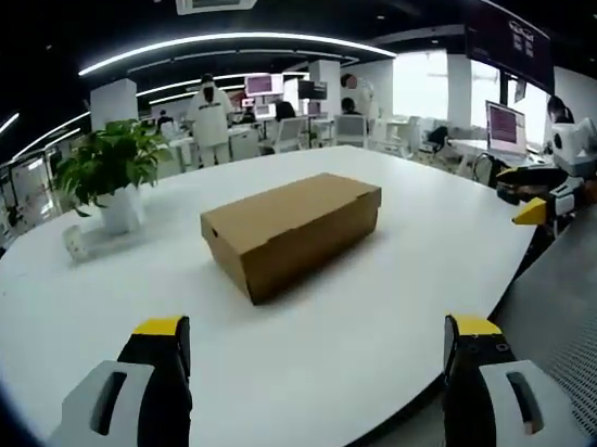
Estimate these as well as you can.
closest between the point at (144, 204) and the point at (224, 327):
the point at (224, 327)
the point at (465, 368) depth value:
0.055 meters
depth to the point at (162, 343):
0.074 meters
